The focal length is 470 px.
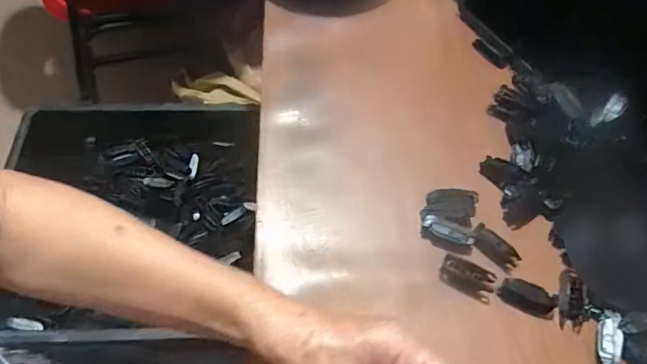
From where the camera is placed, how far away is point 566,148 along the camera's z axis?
1.538ft

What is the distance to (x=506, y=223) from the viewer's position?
0.469 meters

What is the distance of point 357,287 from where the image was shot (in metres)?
0.430

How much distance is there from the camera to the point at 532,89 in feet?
1.729

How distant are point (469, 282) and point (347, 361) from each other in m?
0.186

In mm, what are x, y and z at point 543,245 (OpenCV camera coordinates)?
(213, 61, 458)

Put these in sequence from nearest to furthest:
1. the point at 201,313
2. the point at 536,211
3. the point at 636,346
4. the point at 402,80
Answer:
the point at 201,313 < the point at 636,346 < the point at 536,211 < the point at 402,80

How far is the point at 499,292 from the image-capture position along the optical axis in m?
0.423

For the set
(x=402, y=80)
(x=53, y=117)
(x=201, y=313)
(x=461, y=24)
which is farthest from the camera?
(x=53, y=117)

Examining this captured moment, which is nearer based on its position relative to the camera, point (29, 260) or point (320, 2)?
point (29, 260)

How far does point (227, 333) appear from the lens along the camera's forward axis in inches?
12.13

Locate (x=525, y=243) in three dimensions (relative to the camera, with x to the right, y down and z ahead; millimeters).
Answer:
(195, 59, 458)

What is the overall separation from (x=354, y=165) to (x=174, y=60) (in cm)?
79.6

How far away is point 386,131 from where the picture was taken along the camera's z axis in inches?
20.62

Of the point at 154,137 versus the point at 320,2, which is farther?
the point at 154,137

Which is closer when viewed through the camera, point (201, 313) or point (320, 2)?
point (201, 313)

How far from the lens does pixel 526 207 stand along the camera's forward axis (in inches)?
18.56

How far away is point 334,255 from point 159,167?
22.76 inches

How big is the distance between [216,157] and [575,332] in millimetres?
704

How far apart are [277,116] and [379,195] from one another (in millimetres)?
136

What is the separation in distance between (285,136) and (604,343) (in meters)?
0.346

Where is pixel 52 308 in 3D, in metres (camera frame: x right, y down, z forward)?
(-0.431, 0.200, 0.761)

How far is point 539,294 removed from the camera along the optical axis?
416mm
